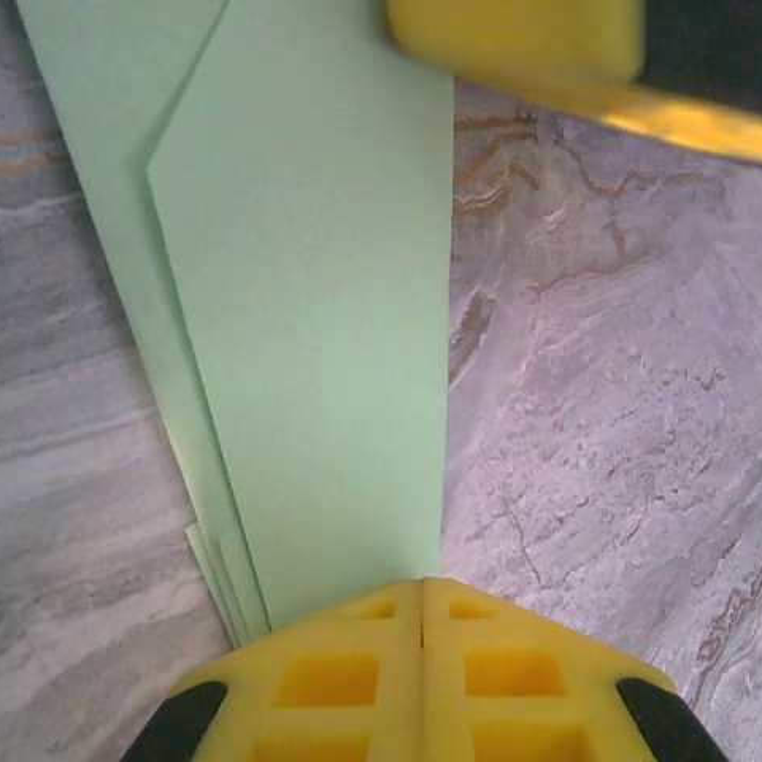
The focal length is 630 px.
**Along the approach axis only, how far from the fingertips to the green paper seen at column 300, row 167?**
About 0.7 cm, forward only.

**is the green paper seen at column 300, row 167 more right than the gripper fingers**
No.

